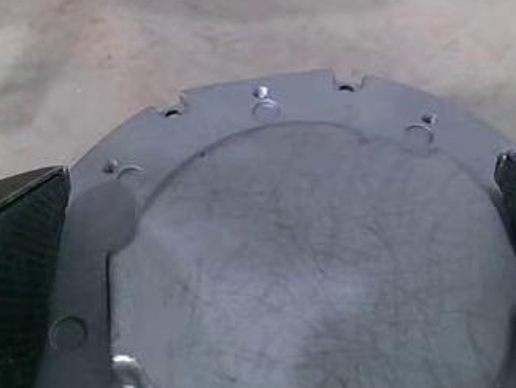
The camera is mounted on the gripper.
Which sits closer to the camera, the lid @ (317,300) or the spot at pixel (499,56), in this frame?
=> Closer: the lid @ (317,300)
closer to camera: the spot at pixel (52,37) or the spot at pixel (394,237)?
=> It's the spot at pixel (394,237).
If you measured straight from the spot at pixel (143,263) to the spot at pixel (394,237) with a ruler, what would you get, in meters?
=> Straight line: 0.037 m.
